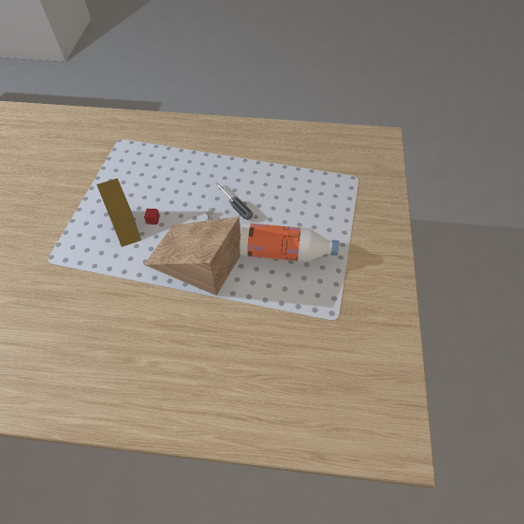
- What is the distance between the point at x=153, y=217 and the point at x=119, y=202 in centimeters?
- 7.5cm.
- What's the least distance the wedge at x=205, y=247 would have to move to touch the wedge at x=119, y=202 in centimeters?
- 3.8cm.
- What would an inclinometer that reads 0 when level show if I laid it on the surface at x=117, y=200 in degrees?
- 50°.
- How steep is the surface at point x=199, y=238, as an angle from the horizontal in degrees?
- 35°.
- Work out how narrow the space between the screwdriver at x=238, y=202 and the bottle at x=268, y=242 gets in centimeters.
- 3.9cm.
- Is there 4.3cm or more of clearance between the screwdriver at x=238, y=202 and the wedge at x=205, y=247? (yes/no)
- Yes.
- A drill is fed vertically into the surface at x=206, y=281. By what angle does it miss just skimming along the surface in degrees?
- 0°.
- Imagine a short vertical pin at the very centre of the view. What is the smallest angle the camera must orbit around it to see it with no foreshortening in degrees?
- 58°.
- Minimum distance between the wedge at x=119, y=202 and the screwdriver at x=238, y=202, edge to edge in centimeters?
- 19.2cm.
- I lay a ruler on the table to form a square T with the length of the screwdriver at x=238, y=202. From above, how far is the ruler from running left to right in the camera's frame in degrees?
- 38°.
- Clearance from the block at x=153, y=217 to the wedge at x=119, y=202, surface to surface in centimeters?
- 2.1cm.
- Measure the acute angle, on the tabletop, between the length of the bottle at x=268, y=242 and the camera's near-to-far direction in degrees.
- 82°.
